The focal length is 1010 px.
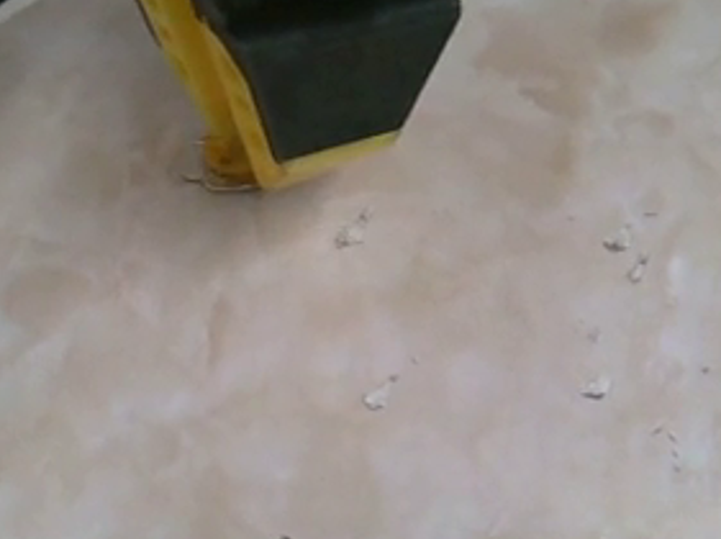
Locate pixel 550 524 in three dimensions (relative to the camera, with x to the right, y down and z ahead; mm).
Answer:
(44, 60, 238)

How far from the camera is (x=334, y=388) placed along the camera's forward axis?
25.9 centimetres

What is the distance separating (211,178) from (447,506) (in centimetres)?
12.1

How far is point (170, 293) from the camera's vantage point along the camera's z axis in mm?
276

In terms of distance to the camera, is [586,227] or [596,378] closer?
[596,378]

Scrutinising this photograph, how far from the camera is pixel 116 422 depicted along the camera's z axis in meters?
0.252

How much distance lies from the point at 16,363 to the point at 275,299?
0.236 ft

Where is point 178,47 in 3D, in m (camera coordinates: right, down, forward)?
(-0.049, -0.059, 0.269)

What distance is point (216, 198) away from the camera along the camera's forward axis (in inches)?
11.60

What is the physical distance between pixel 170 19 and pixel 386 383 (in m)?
0.109

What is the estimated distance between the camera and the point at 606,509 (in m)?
0.241

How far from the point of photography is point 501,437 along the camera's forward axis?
0.251 m

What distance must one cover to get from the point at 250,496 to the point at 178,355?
0.147ft

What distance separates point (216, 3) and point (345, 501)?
11.8 cm

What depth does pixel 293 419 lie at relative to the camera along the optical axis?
0.254 meters

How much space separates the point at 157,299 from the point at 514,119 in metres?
0.120

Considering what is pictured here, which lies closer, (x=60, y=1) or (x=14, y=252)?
(x=14, y=252)

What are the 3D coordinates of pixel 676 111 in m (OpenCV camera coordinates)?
(0.093, -0.046, 0.314)

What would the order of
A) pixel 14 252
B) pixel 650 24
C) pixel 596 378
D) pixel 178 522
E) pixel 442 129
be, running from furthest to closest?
pixel 650 24 → pixel 442 129 → pixel 14 252 → pixel 596 378 → pixel 178 522

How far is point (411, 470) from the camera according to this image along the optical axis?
0.807 feet

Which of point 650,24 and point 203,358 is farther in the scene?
point 650,24

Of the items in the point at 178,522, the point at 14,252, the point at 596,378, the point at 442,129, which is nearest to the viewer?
the point at 178,522

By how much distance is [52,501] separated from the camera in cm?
24.0
